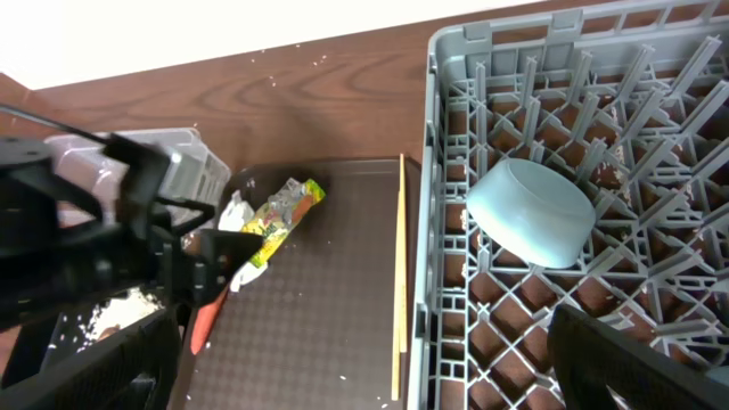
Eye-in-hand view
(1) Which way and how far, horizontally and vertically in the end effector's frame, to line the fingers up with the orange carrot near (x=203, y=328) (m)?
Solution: Left: 0.203 metres, down: 0.270 metres.
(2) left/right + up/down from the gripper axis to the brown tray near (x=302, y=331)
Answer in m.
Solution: Left: 0.073 metres, down: 0.257 metres.
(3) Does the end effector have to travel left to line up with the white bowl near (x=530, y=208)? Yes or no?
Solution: No.
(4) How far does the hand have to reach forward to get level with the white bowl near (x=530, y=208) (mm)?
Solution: 207 millimetres.
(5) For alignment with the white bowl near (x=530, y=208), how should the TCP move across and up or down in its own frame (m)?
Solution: Right: 0.140 metres, down: 0.061 metres.
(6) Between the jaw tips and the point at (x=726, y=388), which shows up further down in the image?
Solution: The point at (x=726, y=388).
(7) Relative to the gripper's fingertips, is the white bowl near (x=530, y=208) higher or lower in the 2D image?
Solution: Higher.
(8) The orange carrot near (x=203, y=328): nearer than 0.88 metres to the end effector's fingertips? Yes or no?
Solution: Yes.
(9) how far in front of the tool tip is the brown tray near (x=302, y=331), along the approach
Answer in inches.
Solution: 10.6 inches.
